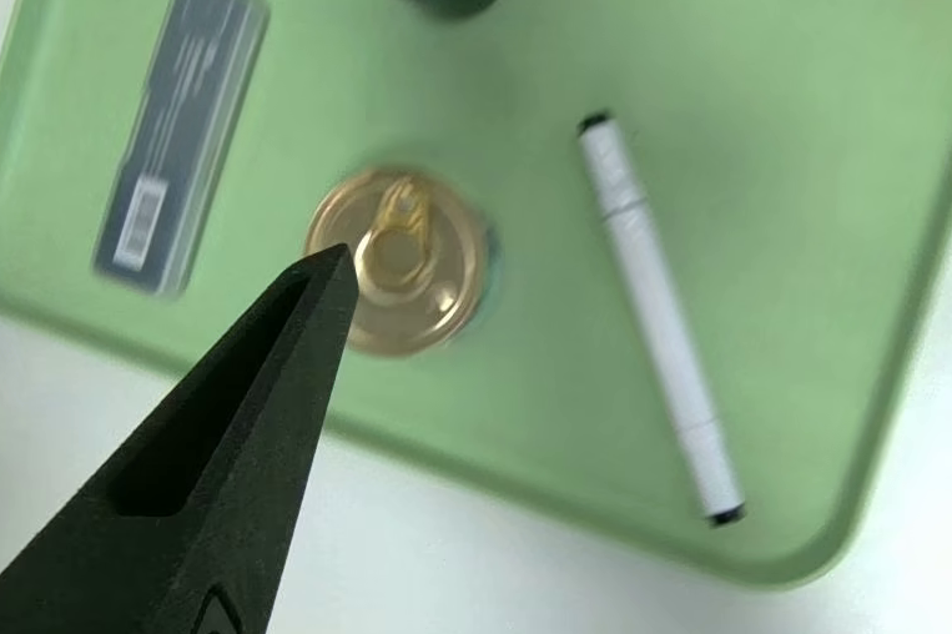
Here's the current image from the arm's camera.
> Find the distance between the gold pull-tab at (x=393, y=257) and the camera. No need to be exact.
11 in
